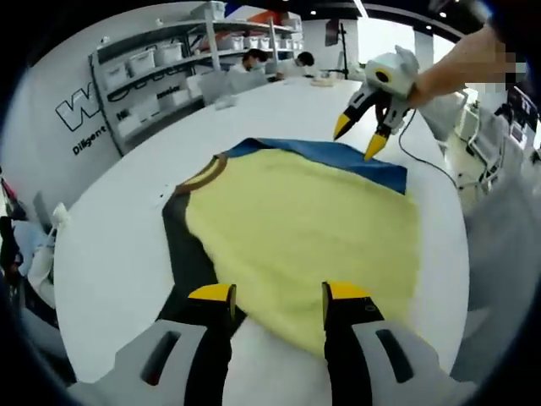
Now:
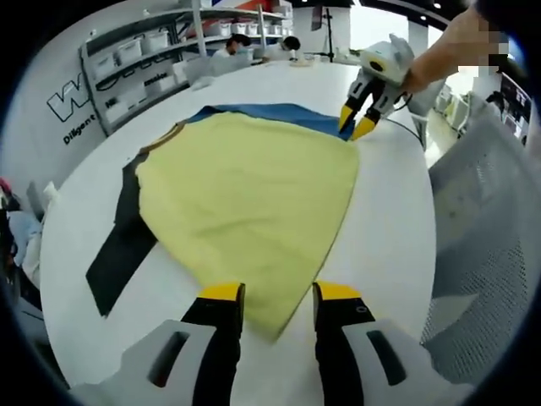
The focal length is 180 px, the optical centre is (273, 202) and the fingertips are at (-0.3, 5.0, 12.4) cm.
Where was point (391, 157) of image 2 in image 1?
[430, 200]
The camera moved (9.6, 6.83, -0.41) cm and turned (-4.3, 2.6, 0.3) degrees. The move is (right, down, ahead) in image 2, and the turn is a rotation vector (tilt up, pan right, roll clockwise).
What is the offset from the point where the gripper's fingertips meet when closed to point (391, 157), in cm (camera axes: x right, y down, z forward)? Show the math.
Same point in image 1: (430, 200)
Lens distortion: too large to triangulate
Depth: about 24.0 cm
Right of the camera: about 19.1 cm
Down from the camera: about -7.3 cm
From the fingertips = (right, down, depth) - fingertips = (19.1, -7.3, 24.0) - (-0.3, 5.0, 12.4) = (19.4, -12.3, 11.6) cm
If I closed now, would that point be between the fingertips? no
